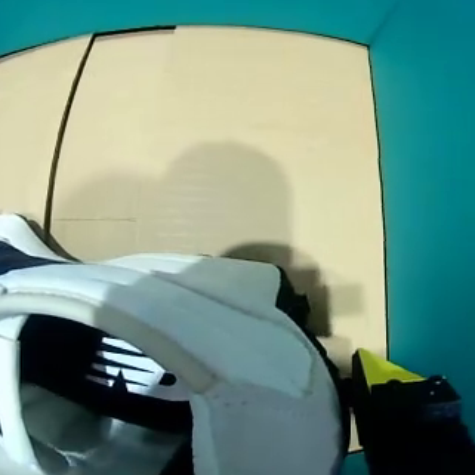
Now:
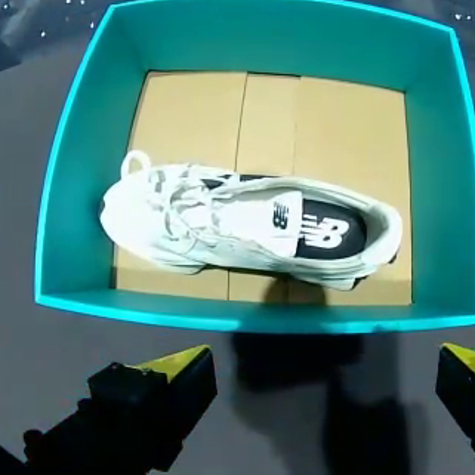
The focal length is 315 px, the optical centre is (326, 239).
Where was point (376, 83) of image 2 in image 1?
[313, 30]
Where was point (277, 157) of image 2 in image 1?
[119, 174]
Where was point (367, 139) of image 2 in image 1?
[294, 130]
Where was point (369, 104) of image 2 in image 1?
[300, 65]
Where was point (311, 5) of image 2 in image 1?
out of view
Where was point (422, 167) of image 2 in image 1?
[409, 184]
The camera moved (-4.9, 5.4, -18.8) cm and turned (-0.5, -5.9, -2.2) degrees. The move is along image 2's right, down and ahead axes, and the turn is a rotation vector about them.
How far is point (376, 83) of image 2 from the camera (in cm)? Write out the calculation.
In image 1: (313, 30)
Lens distortion: too large to triangulate
Depth by eye ≈ 37.6 cm
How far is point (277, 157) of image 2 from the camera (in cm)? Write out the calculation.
In image 1: (119, 174)
Lens distortion: too large to triangulate
Depth by eye ≈ 35.0 cm
